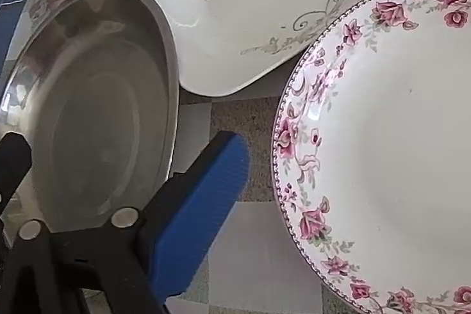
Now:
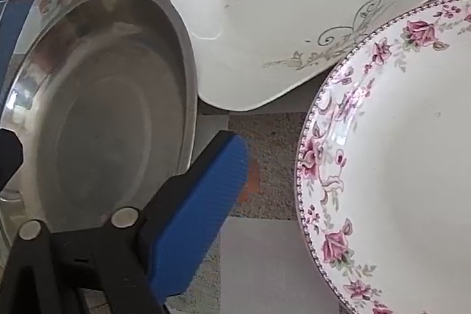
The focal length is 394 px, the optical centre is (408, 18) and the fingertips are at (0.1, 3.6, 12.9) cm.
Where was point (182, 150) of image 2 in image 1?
[166, 136]
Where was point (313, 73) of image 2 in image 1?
[287, 56]
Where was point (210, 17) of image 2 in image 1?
[190, 7]
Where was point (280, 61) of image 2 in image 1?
[257, 48]
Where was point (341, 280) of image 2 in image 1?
[318, 256]
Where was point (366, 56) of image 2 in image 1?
[337, 37]
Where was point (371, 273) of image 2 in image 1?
[349, 249]
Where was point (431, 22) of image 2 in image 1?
[400, 2]
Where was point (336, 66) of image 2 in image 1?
[308, 49]
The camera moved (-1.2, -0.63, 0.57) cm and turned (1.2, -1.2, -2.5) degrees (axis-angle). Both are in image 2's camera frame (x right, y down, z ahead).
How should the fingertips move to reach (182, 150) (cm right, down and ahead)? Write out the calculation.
In image 1: (166, 136)
Lens distortion: too large to triangulate
Depth ≈ 16.7 cm
Right of the camera ≈ -11.4 cm
Down from the camera ≈ 6.6 cm
From the fingertips = (right, down, depth) - fingertips = (-11.4, 6.6, 16.7) - (0.1, 3.6, 12.9) = (-11.5, 3.0, 3.8) cm
Between the fingers? no
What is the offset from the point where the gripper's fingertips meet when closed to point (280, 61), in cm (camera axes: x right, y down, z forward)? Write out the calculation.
In image 1: (257, 48)
Lens distortion: too large to triangulate
Depth ≈ 21.5 cm
Right of the camera ≈ -7.3 cm
Down from the camera ≈ 2.5 cm
From the fingertips = (right, down, depth) - fingertips = (-7.3, 2.5, 21.5) - (0.1, 3.6, 12.9) = (-7.4, -1.1, 8.6) cm
Between the fingers? no
